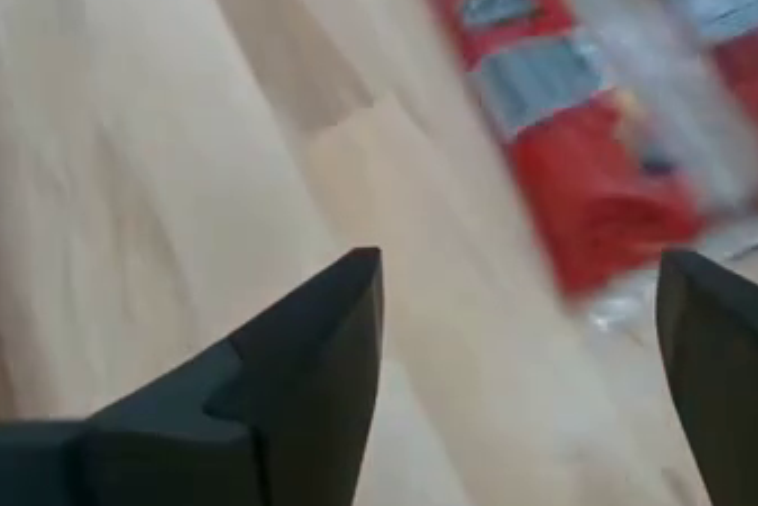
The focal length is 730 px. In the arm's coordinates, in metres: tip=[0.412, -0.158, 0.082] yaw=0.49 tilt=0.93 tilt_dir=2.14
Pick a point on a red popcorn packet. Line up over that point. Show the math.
Red popcorn packet: pixel (693, 133)
Where the gripper would land: (534, 419)
Gap right in the picture ≈ 0.047 m
Gap up in the picture ≈ 0.070 m
Picture right, in the arm's axes = (cos(yaw), sin(yaw)) = (cos(0.49), sin(0.49)) = (0.882, 0.471)
Picture up, in the arm's axes = (-sin(yaw), cos(yaw)) = (-0.471, 0.882)
Move = gap right × picture right + gap up × picture up = 0.047 × (0.882, 0.471) + 0.070 × (-0.471, 0.882) = (0.008, 0.084) m
New position = tip + move = (0.412, -0.158) + (0.008, 0.084) = (0.420, -0.074) m
Distance to move = √(0.008² + 0.084²) = 0.084 m
Lined up to begin with (within 0.02 m)? 0.084 ≥ 0.02, so no
